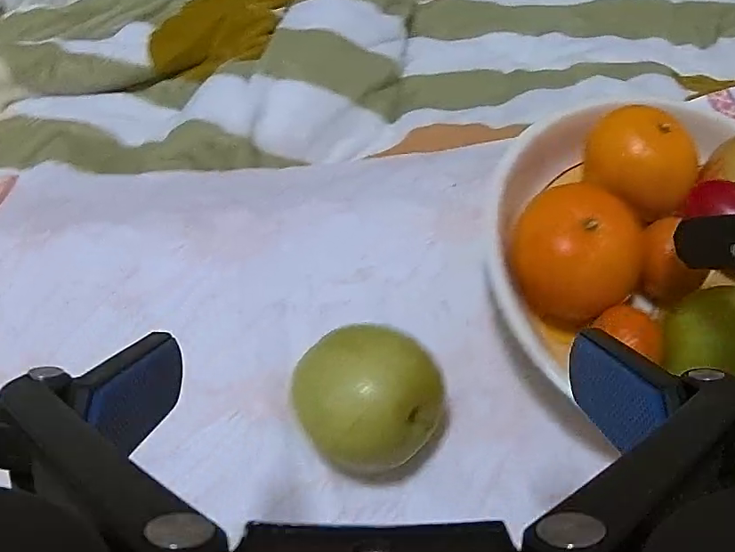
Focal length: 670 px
For someone facing the camera, would it be right to tell them the green apple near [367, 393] is on their right compared to the red fruit near [714, 197]?
yes
If the frame stays fixed, which way must the picture move to put the white bowl near [551, 144] in the centre, right or left?
left
Which is safer from a crop that removes the bottom part of the photo, the green apple or the red fruit near [714, 197]?
the red fruit
To centre the red fruit near [714, 197] in the photo, should the camera be panned left or right?
right
